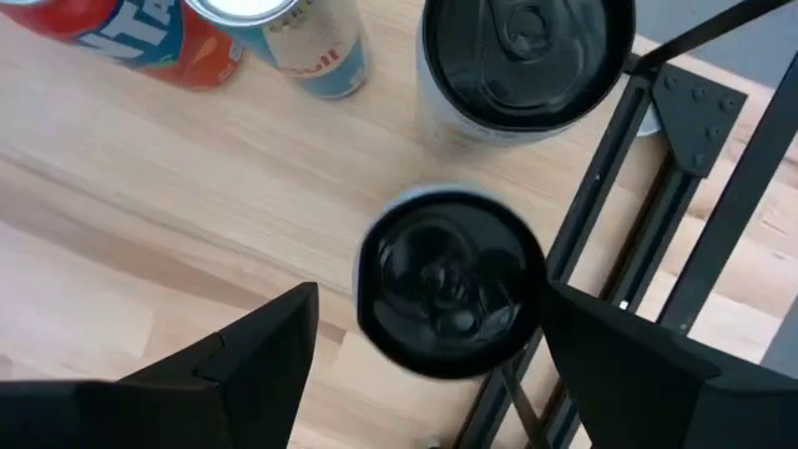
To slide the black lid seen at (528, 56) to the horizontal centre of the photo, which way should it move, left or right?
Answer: left
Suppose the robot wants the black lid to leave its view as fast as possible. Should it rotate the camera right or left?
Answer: left
